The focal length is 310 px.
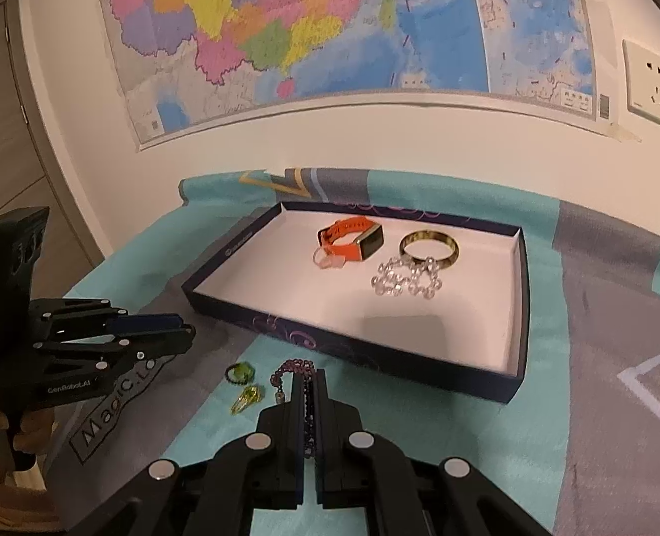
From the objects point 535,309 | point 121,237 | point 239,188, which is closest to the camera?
point 535,309

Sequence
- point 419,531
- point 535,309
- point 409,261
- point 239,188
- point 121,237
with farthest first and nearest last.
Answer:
point 121,237 → point 239,188 → point 409,261 → point 535,309 → point 419,531

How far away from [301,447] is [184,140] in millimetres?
660

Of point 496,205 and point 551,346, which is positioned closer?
point 551,346

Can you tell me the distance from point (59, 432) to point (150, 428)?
0.123 meters

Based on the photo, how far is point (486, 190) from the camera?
0.333 metres

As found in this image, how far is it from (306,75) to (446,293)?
1.120 ft

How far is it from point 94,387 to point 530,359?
285 mm

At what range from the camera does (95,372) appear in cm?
12.0

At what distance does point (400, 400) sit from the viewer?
18.3 cm

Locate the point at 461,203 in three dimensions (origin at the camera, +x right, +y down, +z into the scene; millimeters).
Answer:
(163, -83, 352)

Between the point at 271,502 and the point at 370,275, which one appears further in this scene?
the point at 370,275

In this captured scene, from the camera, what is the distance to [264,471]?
0.063m

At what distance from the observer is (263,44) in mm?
363

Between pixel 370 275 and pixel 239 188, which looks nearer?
pixel 370 275

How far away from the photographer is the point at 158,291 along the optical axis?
13.14 inches

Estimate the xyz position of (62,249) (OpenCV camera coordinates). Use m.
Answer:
(-1.200, -0.133, 1.004)

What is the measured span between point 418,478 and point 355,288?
0.714 feet

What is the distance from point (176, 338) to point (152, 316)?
29 millimetres

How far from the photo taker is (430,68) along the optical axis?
294 mm

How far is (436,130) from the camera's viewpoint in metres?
0.339

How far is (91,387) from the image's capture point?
4.65 inches

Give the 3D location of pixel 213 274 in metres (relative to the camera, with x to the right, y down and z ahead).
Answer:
(-0.123, 0.005, 0.309)
